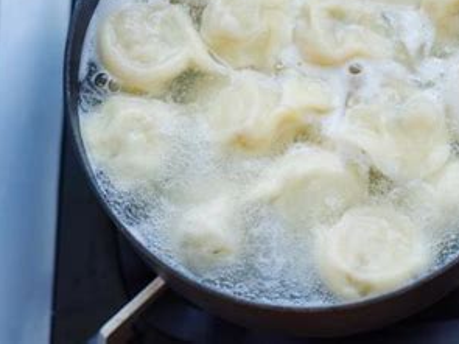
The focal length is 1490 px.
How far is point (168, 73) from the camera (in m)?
0.58
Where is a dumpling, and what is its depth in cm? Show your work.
Location: (151, 47)
Edges: (98, 42), (223, 67)
Size in pixels = √((223 - 98)² + (67 - 42)²) = 127 px
Physical size ≈ 5.0 cm
Depth = focal length × physical size / size in pixels = 1490 × 5.0 / 127 = 58.7 cm
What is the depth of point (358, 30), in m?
0.59
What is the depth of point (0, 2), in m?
0.63
